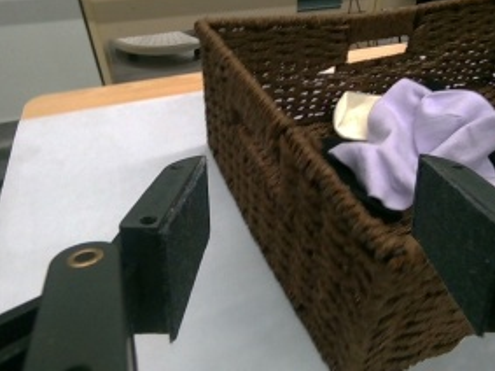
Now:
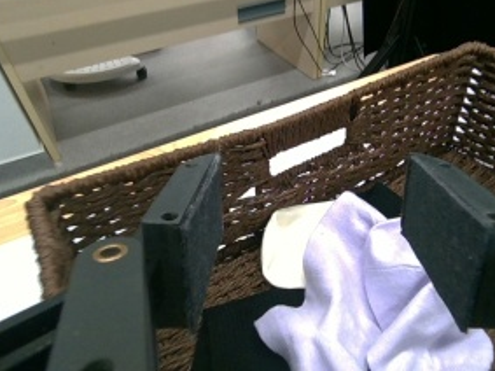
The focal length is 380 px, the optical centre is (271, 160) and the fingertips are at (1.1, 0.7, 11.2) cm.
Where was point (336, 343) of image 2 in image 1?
[394, 151]
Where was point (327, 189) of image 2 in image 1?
[387, 84]
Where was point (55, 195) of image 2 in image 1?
[210, 22]
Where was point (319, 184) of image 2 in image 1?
[381, 79]
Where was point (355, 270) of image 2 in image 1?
[407, 129]
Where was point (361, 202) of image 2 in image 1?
[416, 83]
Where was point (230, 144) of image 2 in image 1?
[325, 21]
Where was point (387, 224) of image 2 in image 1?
[434, 95]
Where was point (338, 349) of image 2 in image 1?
[395, 155]
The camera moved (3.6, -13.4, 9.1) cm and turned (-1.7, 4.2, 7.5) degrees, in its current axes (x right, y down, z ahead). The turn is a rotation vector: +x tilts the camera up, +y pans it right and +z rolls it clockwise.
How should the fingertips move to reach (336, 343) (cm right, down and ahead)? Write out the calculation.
Match in image 1: (394, 151)
Lens distortion: small
With the camera's turn undone = (394, 151) rotated by (1.7, -4.2, -7.5) degrees = (361, 126)
Disparity in y = 126 - 343 = -217 px
Pixels from centre = 126 - 160 = -34 px
Depth = (focal length * move down - pixels from centre * move ahead) / disparity = (380 * (-13.4) - (-34) * 9.1) / (-217) = (-5092 - (-309.4)) / (-217) = -4782.6 / (-217) = 22.0 cm
Right of the camera = (x - centre x) * depth / focal length = (336 - 271) * 22.0 / 380 = 3.8 cm
Down from the camera = (y - centre y) * depth / focal length = (343 - 160) * 22.0 / 380 = 10.6 cm
Offset = (right, down, depth) - fingertips = (3.8, 10.6, 22.0) - (1.1, 0.7, 11.2) = (2.7, 9.9, 10.8) cm
Between the fingers? no
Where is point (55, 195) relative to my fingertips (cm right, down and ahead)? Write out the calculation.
Match in image 1: (210, 22)
Lens distortion: small
With the camera's turn undone = (210, 22) rotated by (1.7, -4.2, -7.5) degrees = (161, 18)
Disparity in y = 18 - 195 = -177 px
Pixels from centre = 18 - 160 = -142 px
Depth = (focal length * move down - pixels from centre * move ahead) / disparity = (380 * (-13.4) - (-142) * 9.1) / (-177) = (-5092 - (-1292.2)) / (-177) = -3799.8 / (-177) = 21.5 cm
Right of the camera ~ -12.4 cm
Down from the camera ~ 2.0 cm
Offset = (right, down, depth) - fingertips = (-12.4, 2.0, 21.5) - (1.1, 0.7, 11.2) = (-13.5, 1.3, 10.3) cm
Between the fingers? no
